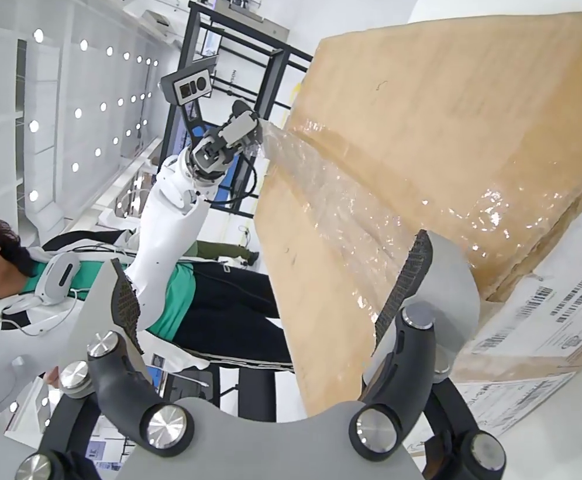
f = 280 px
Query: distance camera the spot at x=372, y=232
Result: 14.7 centimeters
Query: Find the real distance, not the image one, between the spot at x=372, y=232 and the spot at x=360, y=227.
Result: 1.3 centimeters
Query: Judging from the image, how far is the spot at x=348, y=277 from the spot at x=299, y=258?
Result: 8.9 centimeters
